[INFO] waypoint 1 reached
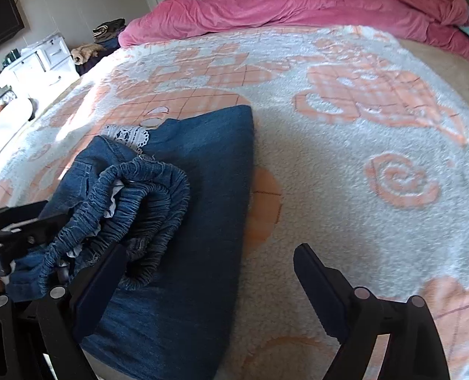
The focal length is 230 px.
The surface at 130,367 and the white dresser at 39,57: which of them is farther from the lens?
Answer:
It's the white dresser at 39,57.
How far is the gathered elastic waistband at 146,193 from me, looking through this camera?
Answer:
It's roughly 133 mm from the lens.
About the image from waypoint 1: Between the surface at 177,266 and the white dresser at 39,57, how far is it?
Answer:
Looks like 1788 mm.
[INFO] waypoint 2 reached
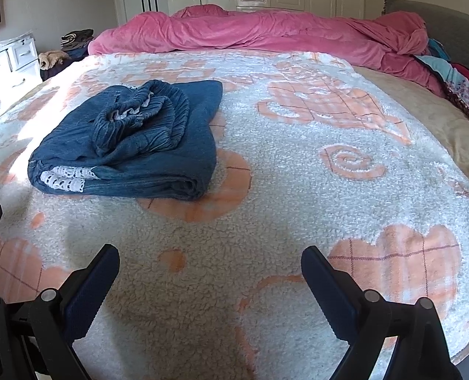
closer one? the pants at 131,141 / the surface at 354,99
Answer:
The pants at 131,141, by the look of it.
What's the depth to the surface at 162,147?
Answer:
It's 198 mm away.
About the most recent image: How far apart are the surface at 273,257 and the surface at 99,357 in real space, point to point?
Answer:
Looks like 128 mm.
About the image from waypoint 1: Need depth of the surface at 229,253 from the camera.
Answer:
Roughly 133 mm.
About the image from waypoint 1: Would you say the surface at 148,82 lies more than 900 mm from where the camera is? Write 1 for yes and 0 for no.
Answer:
0
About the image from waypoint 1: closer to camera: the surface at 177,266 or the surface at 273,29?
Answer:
The surface at 177,266 is closer to the camera.
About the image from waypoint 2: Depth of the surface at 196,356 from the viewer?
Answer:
About 98 mm.
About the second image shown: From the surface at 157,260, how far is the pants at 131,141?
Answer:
My estimate is 110 mm.
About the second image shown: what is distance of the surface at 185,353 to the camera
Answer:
It's about 99 mm away.
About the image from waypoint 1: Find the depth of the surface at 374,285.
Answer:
I'd estimate 108 mm.
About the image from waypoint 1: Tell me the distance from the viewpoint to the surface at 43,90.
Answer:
Around 1012 mm.
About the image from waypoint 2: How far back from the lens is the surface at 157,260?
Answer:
The surface at 157,260 sits about 137 mm away.
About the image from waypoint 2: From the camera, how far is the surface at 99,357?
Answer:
Around 89 mm.
